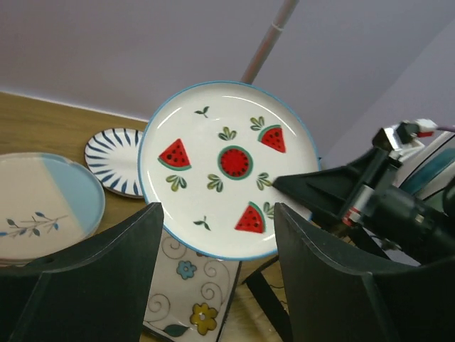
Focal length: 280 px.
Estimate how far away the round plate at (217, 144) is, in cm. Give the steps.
Physical span: about 20.0 cm
Edge pixels: (210, 255), (244, 84)
Apparent span = sqrt((244 - 210)^2 + (255 - 84)^2) = 174 px
Depth = focal length * physical span / apparent span = 280 * 20.0 / 174 = 32.2 cm
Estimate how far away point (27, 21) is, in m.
0.521
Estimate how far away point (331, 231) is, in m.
0.314
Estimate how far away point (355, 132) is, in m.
0.987
